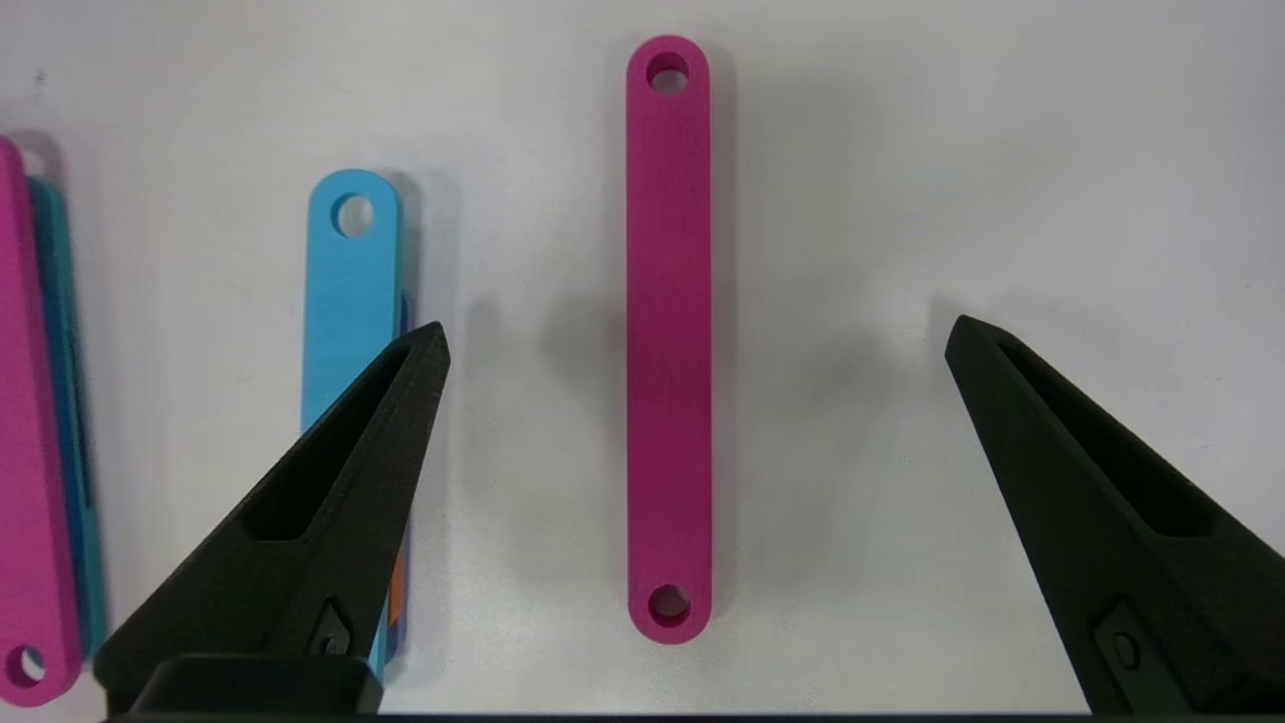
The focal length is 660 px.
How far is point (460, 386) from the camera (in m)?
0.148
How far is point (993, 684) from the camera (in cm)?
13.6
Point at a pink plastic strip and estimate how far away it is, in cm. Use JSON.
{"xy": [667, 108], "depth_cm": 13.7}
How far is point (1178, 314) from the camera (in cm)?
13.4
